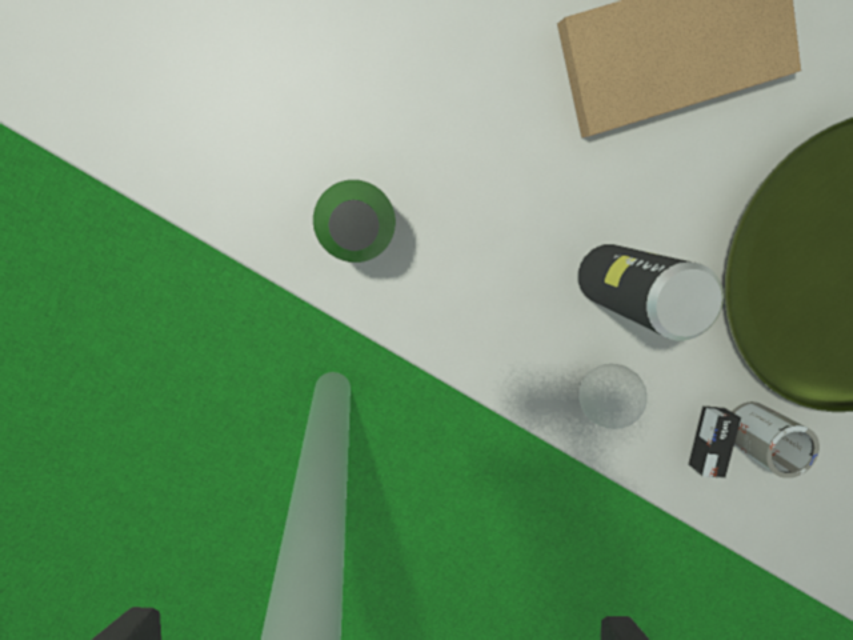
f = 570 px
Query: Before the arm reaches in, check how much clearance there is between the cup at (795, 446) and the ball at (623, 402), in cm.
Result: Approx. 10.8 centimetres
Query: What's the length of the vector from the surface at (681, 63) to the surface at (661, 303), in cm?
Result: Approx. 21.3 centimetres
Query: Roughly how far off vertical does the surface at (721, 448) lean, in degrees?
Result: Approx. 90°
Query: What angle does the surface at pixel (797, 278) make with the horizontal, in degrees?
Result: Approx. 0°
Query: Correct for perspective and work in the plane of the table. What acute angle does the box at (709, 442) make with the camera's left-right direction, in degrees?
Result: Approx. 82°
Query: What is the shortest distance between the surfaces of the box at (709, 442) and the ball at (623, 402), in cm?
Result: Approx. 7.8 centimetres
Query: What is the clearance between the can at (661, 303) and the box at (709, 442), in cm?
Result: Approx. 14.0 centimetres
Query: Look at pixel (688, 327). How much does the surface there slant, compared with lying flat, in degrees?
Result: Approx. 0°
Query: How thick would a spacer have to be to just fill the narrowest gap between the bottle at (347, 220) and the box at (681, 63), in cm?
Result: Approx. 17.0 centimetres
